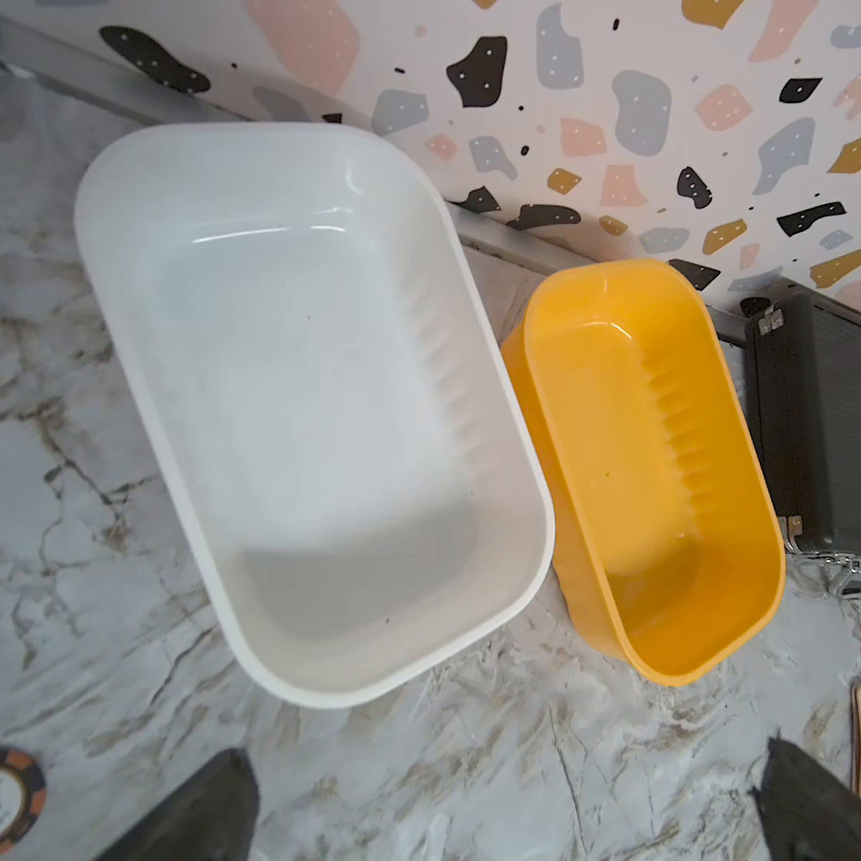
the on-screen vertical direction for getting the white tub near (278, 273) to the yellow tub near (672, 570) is down
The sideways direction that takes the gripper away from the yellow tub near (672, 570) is left.
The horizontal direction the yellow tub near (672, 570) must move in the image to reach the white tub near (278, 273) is left.
